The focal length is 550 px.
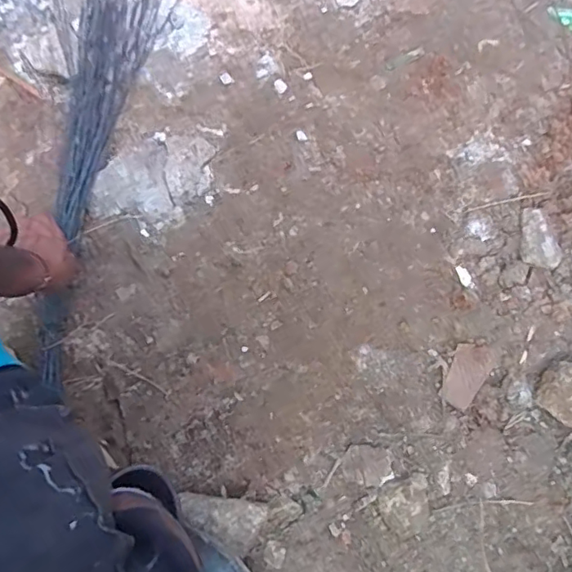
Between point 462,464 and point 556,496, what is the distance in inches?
4.46

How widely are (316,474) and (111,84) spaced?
0.552 metres

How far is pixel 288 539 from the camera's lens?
572mm

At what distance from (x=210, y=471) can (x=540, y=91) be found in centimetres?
65.7

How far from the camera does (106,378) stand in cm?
65.8

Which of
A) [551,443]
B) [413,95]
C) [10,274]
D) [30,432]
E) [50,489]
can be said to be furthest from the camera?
[413,95]

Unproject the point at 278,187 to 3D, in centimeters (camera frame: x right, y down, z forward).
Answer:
(-0.5, -12.0, 70.5)

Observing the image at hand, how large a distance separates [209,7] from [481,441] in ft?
2.210

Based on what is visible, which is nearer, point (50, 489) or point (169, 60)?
point (50, 489)

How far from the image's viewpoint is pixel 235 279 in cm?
67.4

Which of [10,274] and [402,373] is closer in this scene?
[10,274]

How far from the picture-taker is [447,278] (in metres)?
0.668

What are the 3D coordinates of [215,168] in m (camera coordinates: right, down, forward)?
(-0.083, -0.143, 0.718)

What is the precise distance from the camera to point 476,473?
0.572 m

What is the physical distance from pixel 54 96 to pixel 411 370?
1.868 ft

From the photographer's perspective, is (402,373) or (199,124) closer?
(402,373)

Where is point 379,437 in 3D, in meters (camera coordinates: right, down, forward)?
(0.107, 0.172, 0.598)

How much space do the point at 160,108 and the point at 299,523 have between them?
54.4 cm

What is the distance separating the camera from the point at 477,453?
0.578m

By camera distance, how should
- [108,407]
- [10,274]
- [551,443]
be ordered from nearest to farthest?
[10,274] < [551,443] < [108,407]

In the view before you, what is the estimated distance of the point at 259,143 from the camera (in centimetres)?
73.2

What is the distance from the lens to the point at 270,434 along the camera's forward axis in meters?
0.619

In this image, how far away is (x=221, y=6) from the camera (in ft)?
2.632
